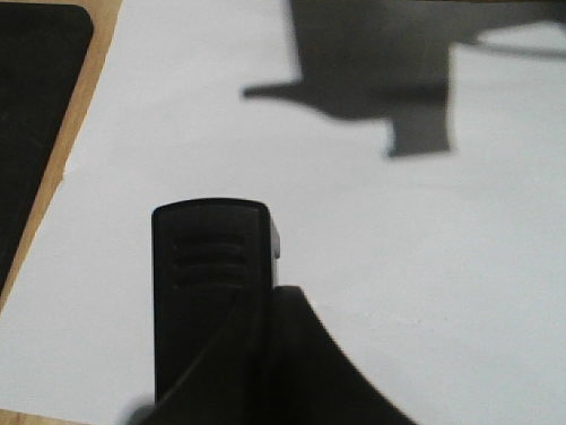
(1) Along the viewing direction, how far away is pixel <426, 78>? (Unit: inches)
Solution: 10.0 in
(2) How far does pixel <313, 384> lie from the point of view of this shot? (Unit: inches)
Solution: 3.2 in
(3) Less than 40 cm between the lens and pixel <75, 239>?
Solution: yes
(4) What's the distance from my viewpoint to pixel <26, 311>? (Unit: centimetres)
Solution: 23.5 cm
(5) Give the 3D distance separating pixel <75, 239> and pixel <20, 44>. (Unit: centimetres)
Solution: 12.2 cm
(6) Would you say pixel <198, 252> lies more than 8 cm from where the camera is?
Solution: yes
